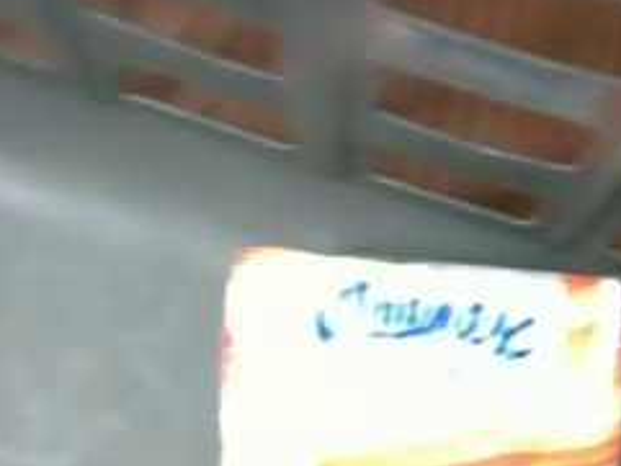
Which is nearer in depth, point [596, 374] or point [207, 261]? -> point [596, 374]
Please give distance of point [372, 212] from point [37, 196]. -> 5.3 centimetres
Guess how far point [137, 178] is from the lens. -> 14.1 centimetres
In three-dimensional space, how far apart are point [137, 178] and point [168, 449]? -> 4.3 centimetres
